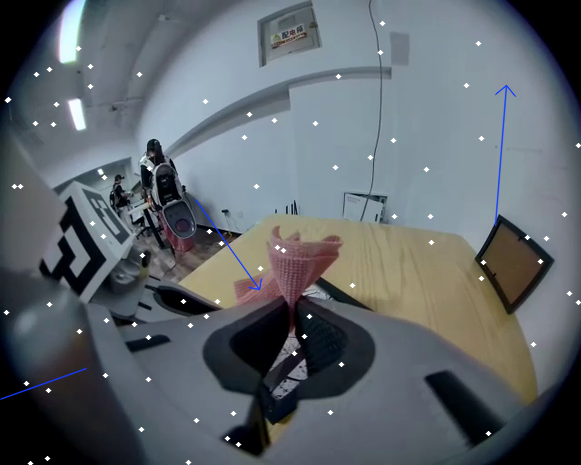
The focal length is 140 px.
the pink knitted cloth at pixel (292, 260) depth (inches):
4
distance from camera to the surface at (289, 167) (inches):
41
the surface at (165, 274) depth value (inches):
48
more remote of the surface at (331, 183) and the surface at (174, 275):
surface at (174, 275)
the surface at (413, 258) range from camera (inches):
8
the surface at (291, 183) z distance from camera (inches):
43
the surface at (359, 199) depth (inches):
32
